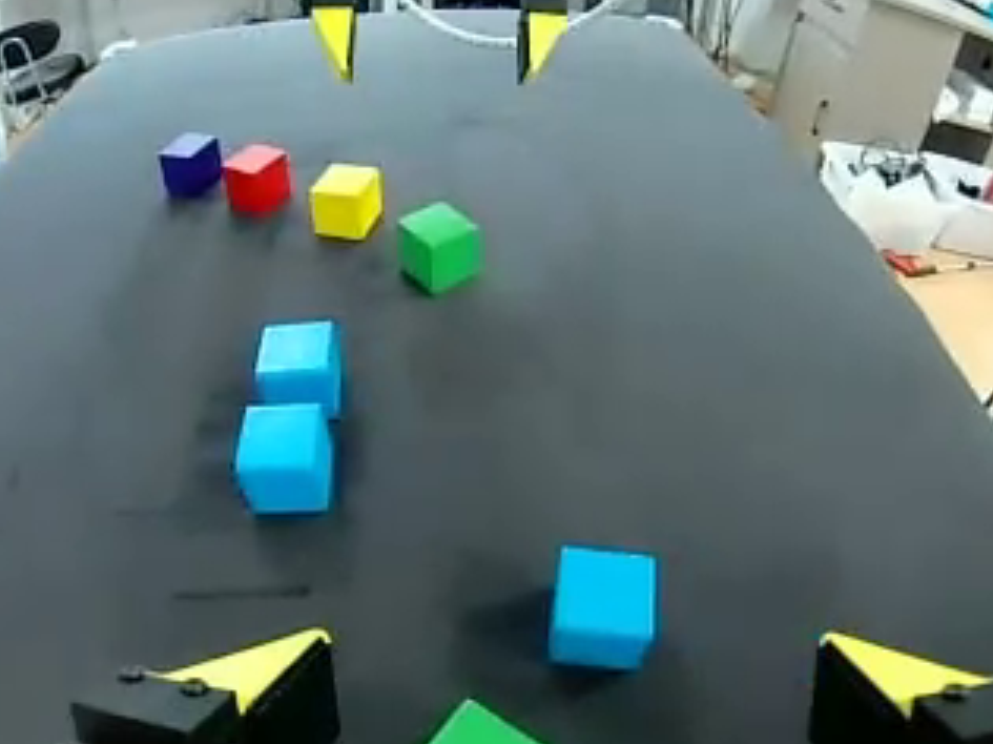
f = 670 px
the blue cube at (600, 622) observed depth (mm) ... 194
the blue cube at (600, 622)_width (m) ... 0.030
